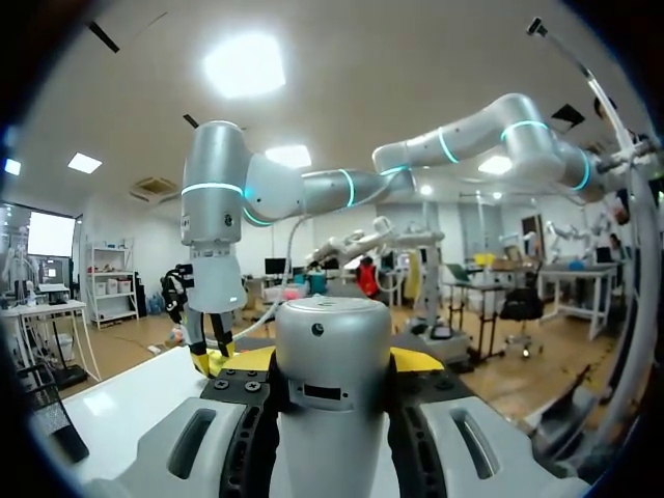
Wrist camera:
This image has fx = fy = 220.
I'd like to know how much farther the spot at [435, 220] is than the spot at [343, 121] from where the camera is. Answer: I'd say 2.91m.
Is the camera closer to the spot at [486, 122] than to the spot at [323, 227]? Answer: yes
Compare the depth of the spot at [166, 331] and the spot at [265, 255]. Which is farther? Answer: The spot at [265, 255], it's more distant.
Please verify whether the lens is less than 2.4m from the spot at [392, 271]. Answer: no
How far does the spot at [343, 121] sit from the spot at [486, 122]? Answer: 2.39m or so.
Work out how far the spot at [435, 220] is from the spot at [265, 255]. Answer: 4.36m
